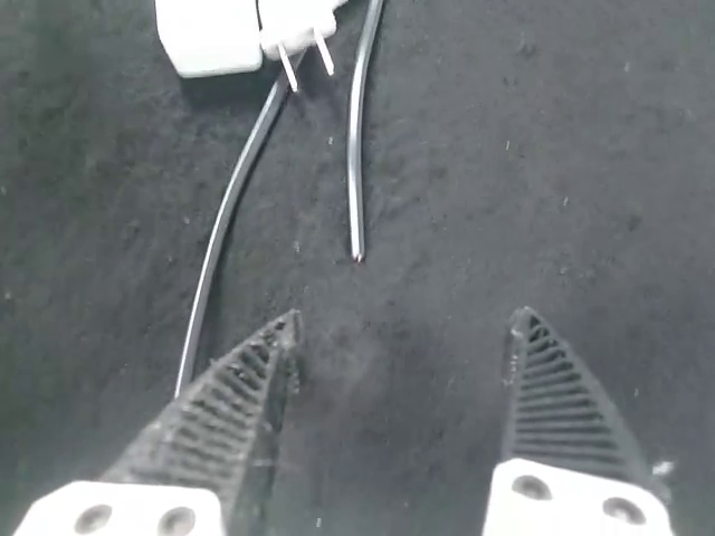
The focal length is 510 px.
Query: How far away from the viewer does the socket at (213,34) sit? Reply in plain English.
Result: Its depth is about 15.6 cm.
Query: How far does pixel (118,369) lie from the point of view of this shot? Reply in plain English.
Result: 15.4 cm.
Query: Length of the straight line joining the socket at (213,34) and pixel (17,225)? Reply in plain English.
Result: I'd say 8.5 cm.
Query: the depth at pixel (188,329)? Reply in plain English.
Result: The depth is 15.8 cm.
Query: Does pixel (83,375) lie farther from the camera than pixel (636,203)? Yes or no?
Result: no
